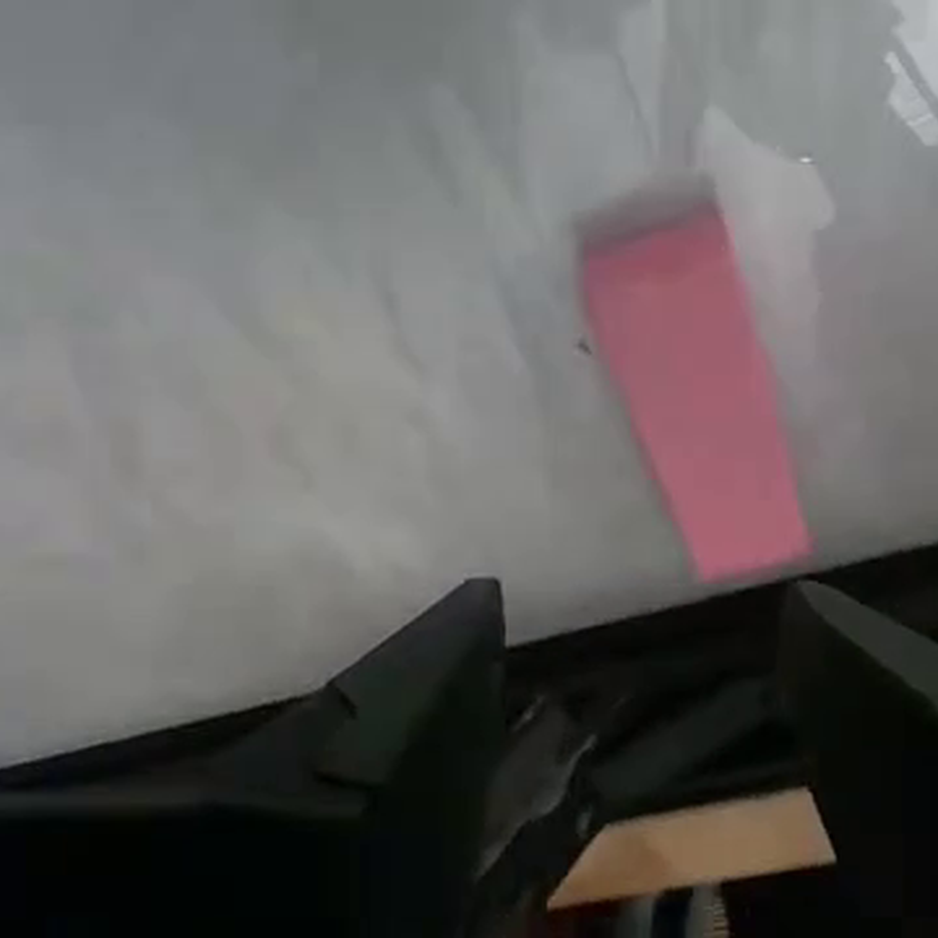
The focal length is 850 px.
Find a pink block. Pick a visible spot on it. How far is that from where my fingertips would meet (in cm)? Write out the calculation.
Where the fingertips would meet: pixel (646, 612), depth ≈ 10.9 cm
Pink block: pixel (668, 313), depth ≈ 16.0 cm
Forward = object depth - fingertip depth = 16.0 - 10.9 = 5.1 cm
Right of the fingertips ≈ 0.9 cm
Down from the fingertips ≈ -4.8 cm
Distance = √(forward² + right² + down²) = √(5.1² + 0.9² + (-4.8)²) = 7.1 cm
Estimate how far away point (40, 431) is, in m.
0.183
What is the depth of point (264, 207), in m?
0.146
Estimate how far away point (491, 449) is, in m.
0.186
